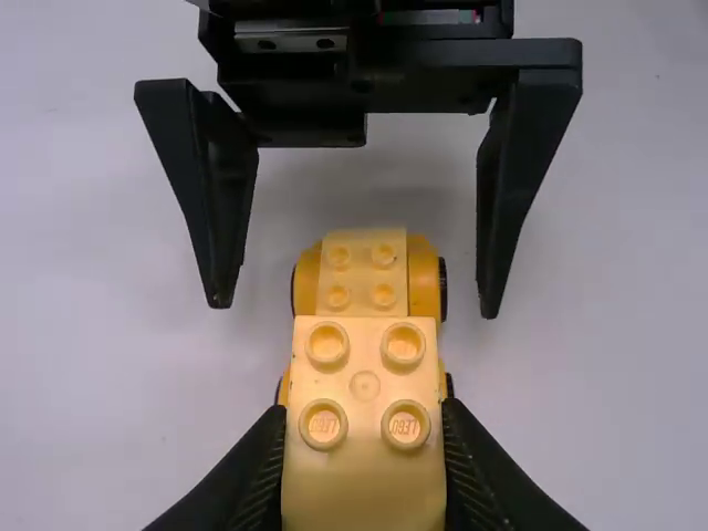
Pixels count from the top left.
What's the distance between pixel (466, 129) and pixel (652, 385)?
A) 154 mm
B) 246 mm
C) 60 mm
D) 96 mm
A

Tell me the distance from the viewpoint to pixel (664, 237).
A) 64 mm
B) 37 mm
C) 194 mm
D) 112 mm
C

Give me the direct distance from pixel (654, 446) to pixel (664, 237).
A) 94 mm
B) 192 mm
C) 135 mm
D) 66 mm
A

What is the distance between pixel (249, 308) and pixel (407, 116), measured point to point?
A) 142 mm
B) 62 mm
C) 94 mm
A

Pick the nearer of pixel (654, 446) and pixel (249, 308).
A) pixel (249, 308)
B) pixel (654, 446)
B

camera to pixel (466, 129) distance pls
A) 744 mm
B) 240 mm
C) 137 mm
D) 423 mm
B

Which would the camera see as farther away: pixel (407, 116) or pixel (652, 385)?
A) pixel (407, 116)
B) pixel (652, 385)
A

What's the camera's distance to pixel (249, 23)?
A) 66 mm
B) 138 mm
C) 596 mm
D) 286 mm
B

